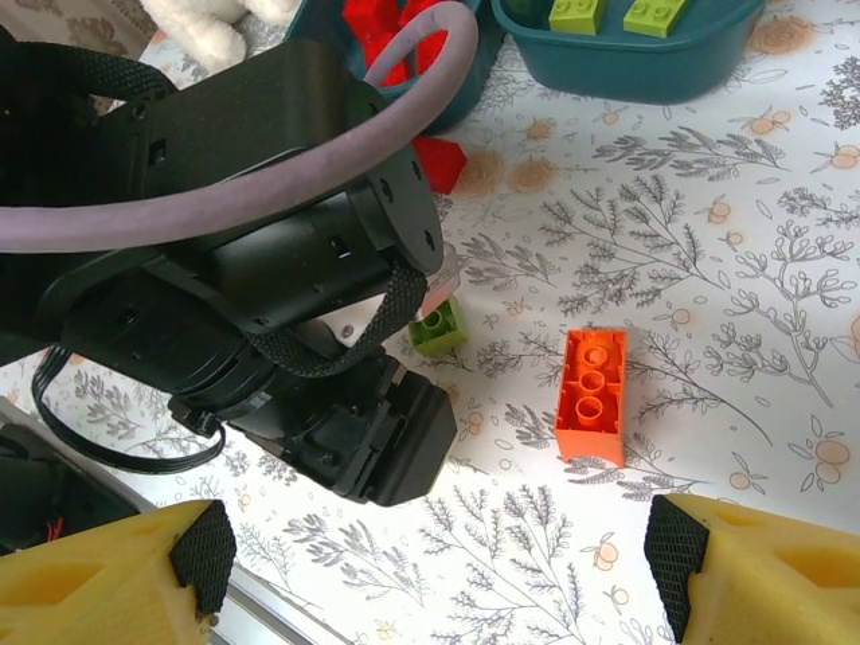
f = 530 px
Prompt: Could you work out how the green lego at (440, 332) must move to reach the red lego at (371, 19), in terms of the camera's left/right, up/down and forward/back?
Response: left: 2.2 inches / up: 10.1 inches / forward: 4.1 inches

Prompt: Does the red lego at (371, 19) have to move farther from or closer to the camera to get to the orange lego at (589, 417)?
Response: closer

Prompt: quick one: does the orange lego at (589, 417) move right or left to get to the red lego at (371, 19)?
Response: left

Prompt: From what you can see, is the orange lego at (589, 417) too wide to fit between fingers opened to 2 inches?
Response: no

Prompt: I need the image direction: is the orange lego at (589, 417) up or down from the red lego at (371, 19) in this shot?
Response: down

